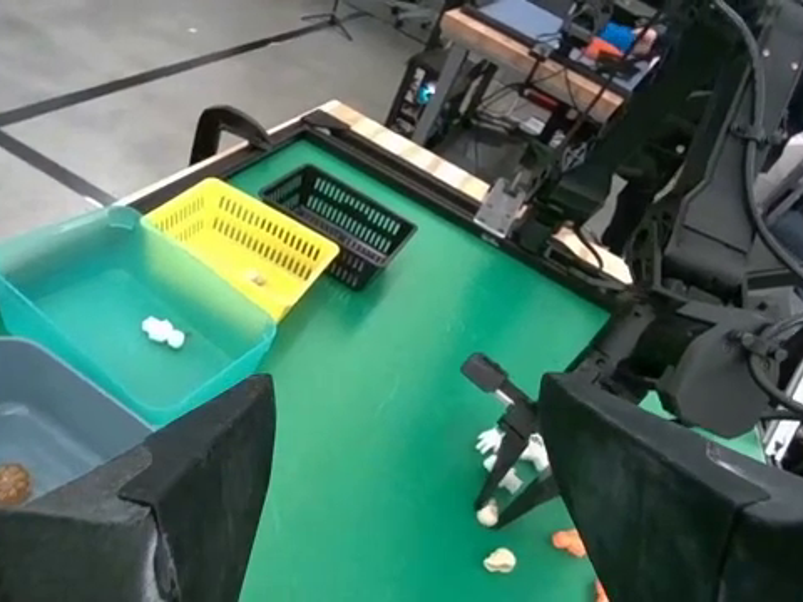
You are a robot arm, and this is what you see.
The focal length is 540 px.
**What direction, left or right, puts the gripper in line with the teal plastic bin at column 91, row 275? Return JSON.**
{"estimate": "left"}

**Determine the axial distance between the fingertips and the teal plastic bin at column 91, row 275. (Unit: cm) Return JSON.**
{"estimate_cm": 35.9}

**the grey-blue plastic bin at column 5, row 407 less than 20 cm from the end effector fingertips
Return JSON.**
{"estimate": false}

